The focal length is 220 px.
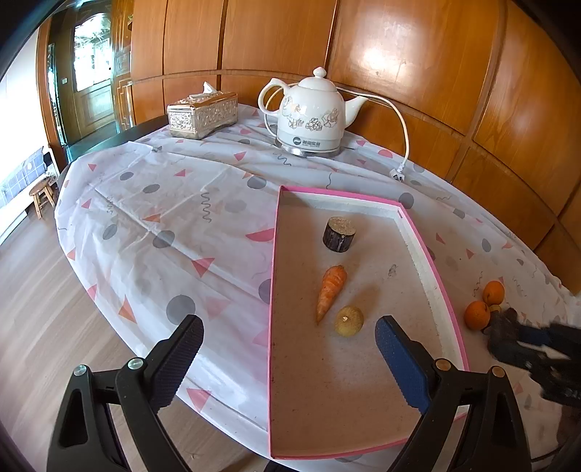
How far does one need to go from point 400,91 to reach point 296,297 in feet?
1.704

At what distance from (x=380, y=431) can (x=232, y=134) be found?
2.037 feet

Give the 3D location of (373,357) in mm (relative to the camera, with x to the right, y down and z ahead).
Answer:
(78, 97, 181)

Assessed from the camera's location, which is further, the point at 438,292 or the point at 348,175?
the point at 348,175

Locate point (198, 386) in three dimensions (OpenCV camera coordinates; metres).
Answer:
(-0.083, 0.122, 0.164)

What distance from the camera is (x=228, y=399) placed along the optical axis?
0.157m

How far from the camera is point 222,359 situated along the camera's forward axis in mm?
170

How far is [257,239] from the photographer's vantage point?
266 millimetres

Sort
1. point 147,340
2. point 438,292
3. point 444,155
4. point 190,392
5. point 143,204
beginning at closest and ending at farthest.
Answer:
point 190,392 → point 147,340 → point 438,292 → point 143,204 → point 444,155

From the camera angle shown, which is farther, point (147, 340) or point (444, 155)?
point (444, 155)

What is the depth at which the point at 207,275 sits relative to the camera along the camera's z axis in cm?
22.2

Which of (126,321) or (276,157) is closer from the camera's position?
(126,321)

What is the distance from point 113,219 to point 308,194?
0.298m

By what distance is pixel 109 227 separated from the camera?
0.249m

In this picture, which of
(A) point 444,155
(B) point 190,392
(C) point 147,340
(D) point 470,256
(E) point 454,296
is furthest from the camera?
(A) point 444,155

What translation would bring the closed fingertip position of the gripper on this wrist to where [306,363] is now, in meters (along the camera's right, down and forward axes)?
(0.015, 0.059, 0.043)

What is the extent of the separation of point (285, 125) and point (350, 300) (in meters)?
0.379

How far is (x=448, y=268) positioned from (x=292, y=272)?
246mm

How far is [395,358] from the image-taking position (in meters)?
0.083

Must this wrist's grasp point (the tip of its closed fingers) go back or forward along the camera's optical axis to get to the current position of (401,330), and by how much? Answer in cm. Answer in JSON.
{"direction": "back", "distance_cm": 4.0}

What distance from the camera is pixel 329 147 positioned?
0.441 metres

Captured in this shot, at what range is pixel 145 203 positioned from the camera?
29.1 cm

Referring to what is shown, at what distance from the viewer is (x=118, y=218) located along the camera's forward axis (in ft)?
0.862

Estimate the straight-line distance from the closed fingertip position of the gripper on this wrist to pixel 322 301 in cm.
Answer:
8.1

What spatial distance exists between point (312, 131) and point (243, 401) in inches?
17.77

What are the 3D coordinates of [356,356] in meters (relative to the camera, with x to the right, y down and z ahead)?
(0.061, 0.094, 0.180)

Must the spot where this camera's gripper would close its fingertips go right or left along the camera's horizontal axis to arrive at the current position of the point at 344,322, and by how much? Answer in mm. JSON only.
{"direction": "right", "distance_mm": 48}
